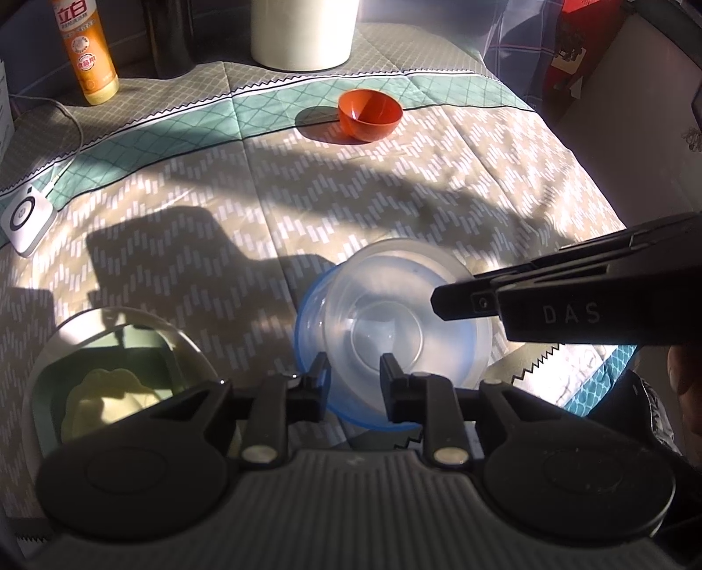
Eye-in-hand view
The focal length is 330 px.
1. Could you estimate how far pixel column 564, row 323 is from the camera?
8 cm.
2. What is the depth value of the small orange bowl @ column 370, row 114?
32 cm.
3. distance from camera to pixel column 560, row 206?
31 cm.
4. Compute the depth of pixel column 80, row 372 in camera coordinates.
16 cm.
5. Report the depth value at pixel column 251, row 139.
29 cm.
6. I'm checking: pixel column 252, row 440 further than 3 cm from the camera? (Y/N)
Y.
7. How far back from the lens is pixel column 257, row 98?
32 cm.
